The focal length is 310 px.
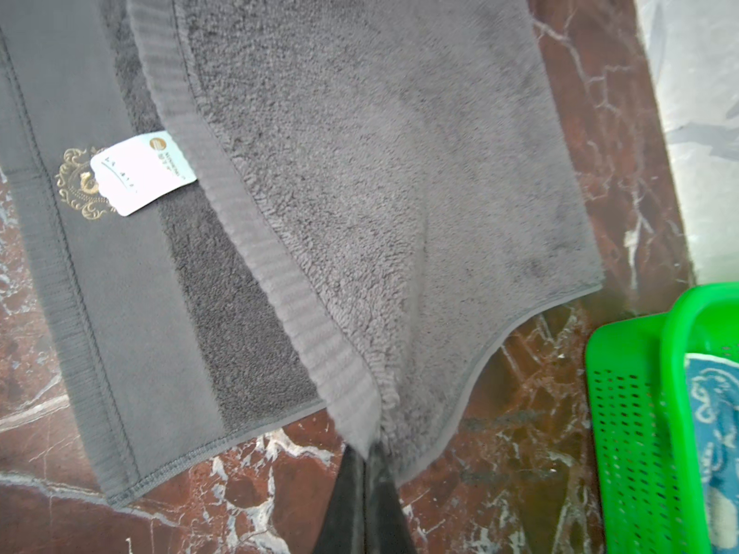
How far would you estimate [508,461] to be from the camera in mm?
291

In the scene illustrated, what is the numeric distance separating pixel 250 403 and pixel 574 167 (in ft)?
1.288

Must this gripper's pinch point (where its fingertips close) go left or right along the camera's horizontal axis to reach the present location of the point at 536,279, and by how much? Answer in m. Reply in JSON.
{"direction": "right", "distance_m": 0.161}

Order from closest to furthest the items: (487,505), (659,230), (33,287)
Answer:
(33,287) → (487,505) → (659,230)

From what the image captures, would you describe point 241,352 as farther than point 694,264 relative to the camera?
No

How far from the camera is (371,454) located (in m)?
0.086

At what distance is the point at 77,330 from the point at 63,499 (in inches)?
3.75

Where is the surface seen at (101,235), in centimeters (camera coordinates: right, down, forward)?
(-17.6, -2.6, 19.9)

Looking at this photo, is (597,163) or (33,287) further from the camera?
(597,163)

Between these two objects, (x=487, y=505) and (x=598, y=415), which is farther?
(x=598, y=415)

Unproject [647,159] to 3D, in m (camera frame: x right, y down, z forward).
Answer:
(0.342, -0.135, 0.397)

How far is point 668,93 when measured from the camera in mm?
435

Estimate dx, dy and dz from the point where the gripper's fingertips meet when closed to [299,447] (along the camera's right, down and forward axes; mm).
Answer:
(-49, 67, 136)

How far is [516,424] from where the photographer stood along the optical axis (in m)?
0.298

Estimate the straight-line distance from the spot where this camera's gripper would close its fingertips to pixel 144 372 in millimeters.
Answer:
179

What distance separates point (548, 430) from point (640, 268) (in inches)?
8.50

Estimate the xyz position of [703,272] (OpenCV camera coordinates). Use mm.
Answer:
(432, -6, 419)

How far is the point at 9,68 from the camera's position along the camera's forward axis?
0.191 meters

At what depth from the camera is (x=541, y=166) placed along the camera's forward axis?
321 millimetres

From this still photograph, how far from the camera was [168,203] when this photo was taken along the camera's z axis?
21.4 centimetres

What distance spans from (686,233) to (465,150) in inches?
14.22

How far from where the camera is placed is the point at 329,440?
0.781 ft

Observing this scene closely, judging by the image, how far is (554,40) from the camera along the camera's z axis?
1.186 feet

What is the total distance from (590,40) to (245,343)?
1.626 feet

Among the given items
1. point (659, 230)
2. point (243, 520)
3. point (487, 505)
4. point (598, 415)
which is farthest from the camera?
point (659, 230)

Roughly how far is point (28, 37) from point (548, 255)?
429 mm

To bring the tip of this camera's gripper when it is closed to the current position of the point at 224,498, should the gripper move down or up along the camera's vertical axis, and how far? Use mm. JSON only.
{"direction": "down", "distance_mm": 91}
